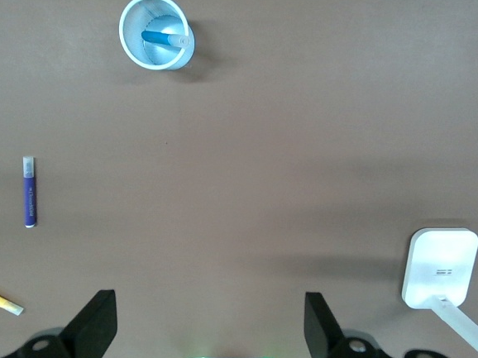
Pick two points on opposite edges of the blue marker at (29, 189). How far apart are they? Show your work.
Physical span ≈ 13.1 cm
Opposite edges: (28, 156), (31, 227)
Span in the image = √((31 - 28)² + (227 - 156)²) = 71 px
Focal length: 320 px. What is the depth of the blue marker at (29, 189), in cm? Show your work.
Depth = focal length · physical span / span in the image = 320 · 13.1 / 71 = 59.0 cm
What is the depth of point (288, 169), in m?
0.556
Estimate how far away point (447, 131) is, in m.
0.536
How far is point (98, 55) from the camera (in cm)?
50.6
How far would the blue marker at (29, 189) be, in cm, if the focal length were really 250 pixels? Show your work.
Depth = focal length · physical span / span in the image = 250 · 13.1 / 71 = 46.1 cm
